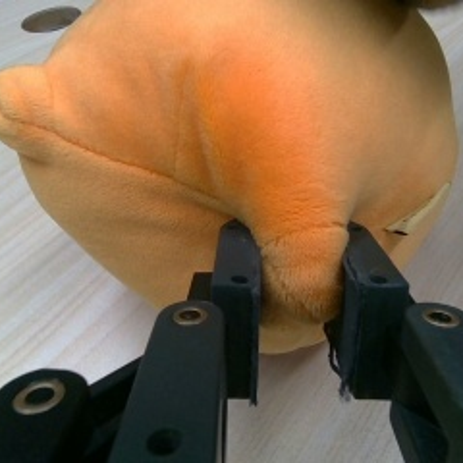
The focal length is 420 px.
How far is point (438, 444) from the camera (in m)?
0.066
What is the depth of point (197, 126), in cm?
9.4
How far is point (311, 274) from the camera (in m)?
0.084
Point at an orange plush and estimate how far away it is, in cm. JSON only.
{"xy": [232, 145], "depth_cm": 8.3}
